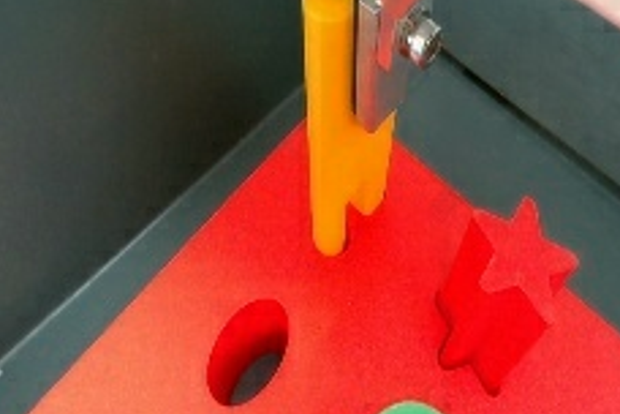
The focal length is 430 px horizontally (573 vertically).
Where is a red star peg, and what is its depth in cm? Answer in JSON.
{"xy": [496, 300], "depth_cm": 14.4}
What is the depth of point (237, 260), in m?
0.189
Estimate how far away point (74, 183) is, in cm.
21.5
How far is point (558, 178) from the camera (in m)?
0.282
